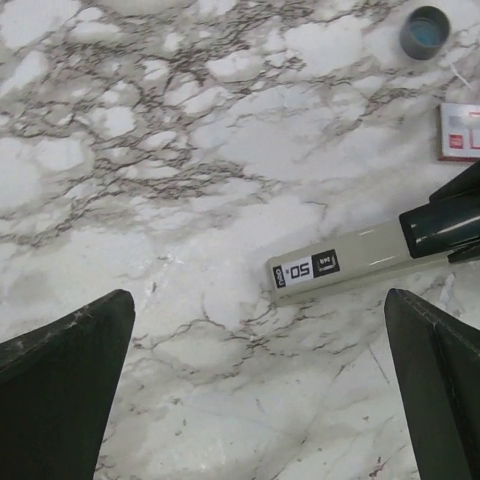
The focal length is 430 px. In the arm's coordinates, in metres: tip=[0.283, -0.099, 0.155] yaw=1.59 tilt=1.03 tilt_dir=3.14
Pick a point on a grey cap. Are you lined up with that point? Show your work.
Grey cap: pixel (423, 34)
Where the gripper would land if lowered vertically: (260, 307)
Gap right in the image ≈ 0.113 m
Gap up in the image ≈ 0.188 m
Image right, in the arm's axes = (cos(yaw), sin(yaw)) = (cos(1.59), sin(1.59)) = (-0.019, 1.000)
Image up, in the arm's axes = (-sin(yaw), cos(yaw)) = (-1.000, -0.019)
Move = gap right × image right + gap up × image up = 0.113 × (-0.019, 1.000) + 0.188 × (-1.000, -0.019) = (-0.190, 0.109) m
New position = tip + move = (0.283, -0.099) + (-0.190, 0.109) = (0.093, 0.010) m
Distance to move = √((-0.190)² + 0.109²) = 0.219 m
Lined up (within 0.02 m)? 0.219 ≥ 0.02, so no
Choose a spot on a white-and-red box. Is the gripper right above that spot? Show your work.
White-and-red box: pixel (473, 124)
Where the gripper would land if lowered vertically: (260, 307)
Gap right in the image ≈ 0.147 m
Gap up in the image ≈ 0.125 m
Image right, in the arm's axes = (cos(yaw), sin(yaw)) = (cos(1.59), sin(1.59)) = (-0.019, 1.000)
Image up, in the arm's axes = (-sin(yaw), cos(yaw)) = (-1.000, -0.019)
Move = gap right × image right + gap up × image up = 0.147 × (-0.019, 1.000) + 0.125 × (-1.000, -0.019) = (-0.128, 0.145) m
New position = tip + move = (0.283, -0.099) + (-0.128, 0.145) = (0.155, 0.046) m
Distance to move = √((-0.128)² + 0.145²) = 0.193 m
Lined up (within 0.02 m)? 0.193 ≥ 0.02, so no
